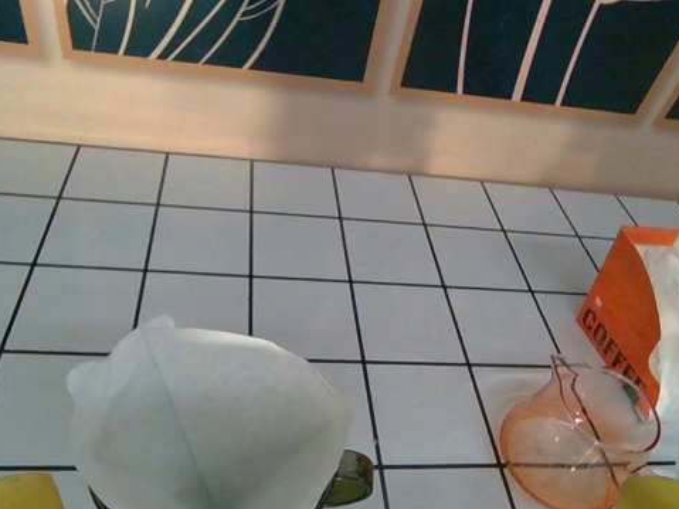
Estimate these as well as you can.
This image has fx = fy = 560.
Which of the white paper coffee filter @ 199,430 or the orange translucent dripper @ 574,444 could the wrist camera touch with a shorter straight move? The white paper coffee filter
To set a cup at the far left of the pair in the image, next to which object should it go, the white paper coffee filter @ 199,430 or the orange translucent dripper @ 574,444? The white paper coffee filter
If this photo is mirrored horizontally, which side of the white paper coffee filter @ 199,430 will the orange translucent dripper @ 574,444 be on, left or right? Left
